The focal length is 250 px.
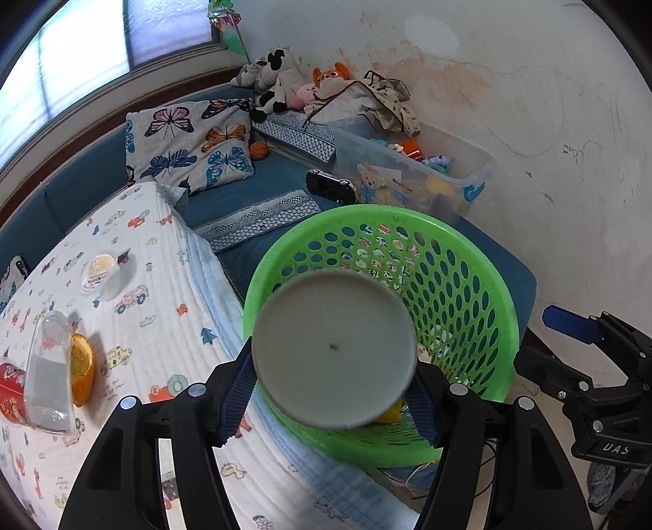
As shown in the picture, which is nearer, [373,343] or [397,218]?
[373,343]

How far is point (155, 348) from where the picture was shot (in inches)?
7.31

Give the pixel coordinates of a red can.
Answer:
[10, 391]

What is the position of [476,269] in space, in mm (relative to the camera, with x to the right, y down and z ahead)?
(175, -9, 253)

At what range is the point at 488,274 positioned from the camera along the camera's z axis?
23.9 cm

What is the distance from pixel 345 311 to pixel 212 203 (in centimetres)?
89.3

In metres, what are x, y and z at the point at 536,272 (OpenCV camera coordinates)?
(0.700, -0.017, 0.612)

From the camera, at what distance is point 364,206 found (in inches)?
11.23

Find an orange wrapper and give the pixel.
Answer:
(81, 369)

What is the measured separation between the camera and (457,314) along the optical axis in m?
0.294

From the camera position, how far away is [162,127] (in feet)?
2.384

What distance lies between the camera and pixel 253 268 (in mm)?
627

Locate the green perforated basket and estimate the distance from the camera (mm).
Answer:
(481, 293), 250 mm

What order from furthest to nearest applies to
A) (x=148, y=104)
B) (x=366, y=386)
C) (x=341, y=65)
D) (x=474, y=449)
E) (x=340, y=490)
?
(x=148, y=104)
(x=341, y=65)
(x=340, y=490)
(x=366, y=386)
(x=474, y=449)

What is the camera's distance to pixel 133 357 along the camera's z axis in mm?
178

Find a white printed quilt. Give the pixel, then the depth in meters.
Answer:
(134,318), 0.204 meters

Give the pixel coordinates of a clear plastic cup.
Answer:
(49,375)

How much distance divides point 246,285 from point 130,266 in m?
0.355

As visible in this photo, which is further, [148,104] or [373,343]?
[148,104]

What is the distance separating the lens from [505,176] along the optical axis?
1.849 feet

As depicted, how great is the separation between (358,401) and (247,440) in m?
0.131

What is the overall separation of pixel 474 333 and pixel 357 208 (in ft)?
0.674

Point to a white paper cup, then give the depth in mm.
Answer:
[334, 348], 75 mm
